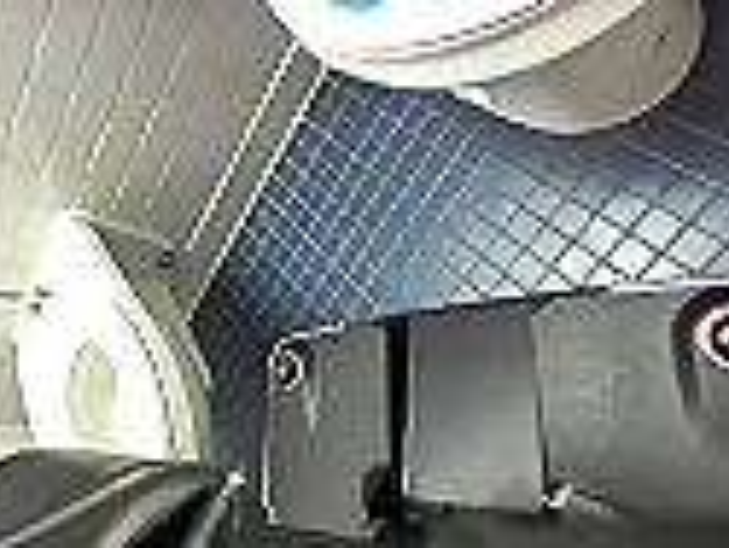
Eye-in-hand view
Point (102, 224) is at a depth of 1.036 m.
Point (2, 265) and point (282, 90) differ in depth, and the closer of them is point (2, 265).
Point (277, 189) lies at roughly 1.263 m from the camera.
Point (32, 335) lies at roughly 1.027 m from the camera.
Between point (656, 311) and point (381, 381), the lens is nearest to point (656, 311).
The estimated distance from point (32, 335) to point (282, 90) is 0.776 m.
